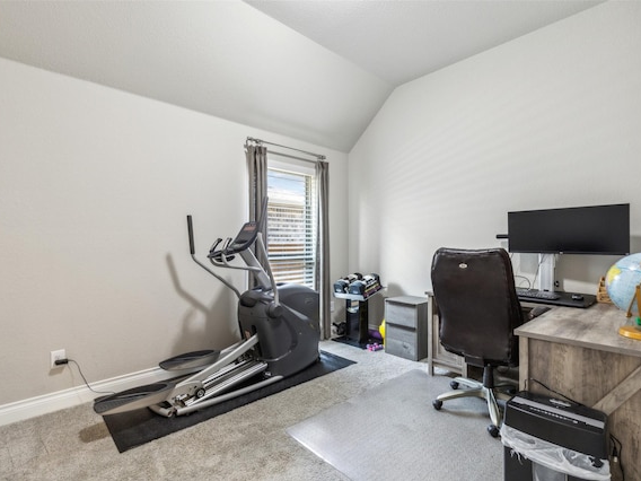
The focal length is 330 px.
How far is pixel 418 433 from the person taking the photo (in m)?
1.99

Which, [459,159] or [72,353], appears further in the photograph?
[459,159]

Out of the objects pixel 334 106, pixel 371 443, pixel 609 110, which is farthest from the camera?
pixel 334 106

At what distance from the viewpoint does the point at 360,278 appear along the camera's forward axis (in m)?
3.93

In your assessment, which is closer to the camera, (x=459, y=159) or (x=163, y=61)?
(x=163, y=61)

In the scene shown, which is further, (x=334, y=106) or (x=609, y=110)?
(x=334, y=106)

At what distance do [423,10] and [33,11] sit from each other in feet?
8.77

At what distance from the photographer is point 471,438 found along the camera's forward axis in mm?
1916

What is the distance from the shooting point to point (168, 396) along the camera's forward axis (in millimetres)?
2274

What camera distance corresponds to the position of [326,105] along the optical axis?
3.68m

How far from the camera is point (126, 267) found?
2735 mm

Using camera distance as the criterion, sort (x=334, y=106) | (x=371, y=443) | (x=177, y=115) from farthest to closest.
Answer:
(x=334, y=106), (x=177, y=115), (x=371, y=443)

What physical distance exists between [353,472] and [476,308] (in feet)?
3.67

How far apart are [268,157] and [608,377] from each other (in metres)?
3.23

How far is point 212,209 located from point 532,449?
114 inches

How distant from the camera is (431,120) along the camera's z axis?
3.53 m

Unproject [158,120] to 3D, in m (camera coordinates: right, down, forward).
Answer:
(-1.38, -1.03, 2.89)

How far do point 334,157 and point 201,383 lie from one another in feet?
9.85

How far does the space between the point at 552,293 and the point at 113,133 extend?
3.61m

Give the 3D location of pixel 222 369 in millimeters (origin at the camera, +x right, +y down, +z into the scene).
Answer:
(-759, 1010, 2620)

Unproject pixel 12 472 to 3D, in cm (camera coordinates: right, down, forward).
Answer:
(-159, 120, 177)

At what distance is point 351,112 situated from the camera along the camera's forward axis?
12.8 feet

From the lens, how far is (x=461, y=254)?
6.47 ft
